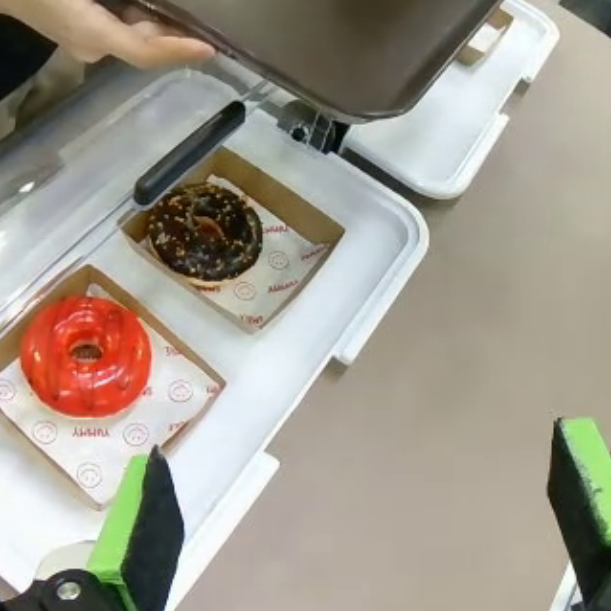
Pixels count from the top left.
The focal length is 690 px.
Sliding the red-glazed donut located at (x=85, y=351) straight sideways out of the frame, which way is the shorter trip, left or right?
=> left
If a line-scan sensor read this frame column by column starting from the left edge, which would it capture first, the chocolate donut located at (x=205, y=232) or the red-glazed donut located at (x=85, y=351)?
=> the red-glazed donut
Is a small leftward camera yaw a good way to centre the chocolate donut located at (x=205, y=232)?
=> yes
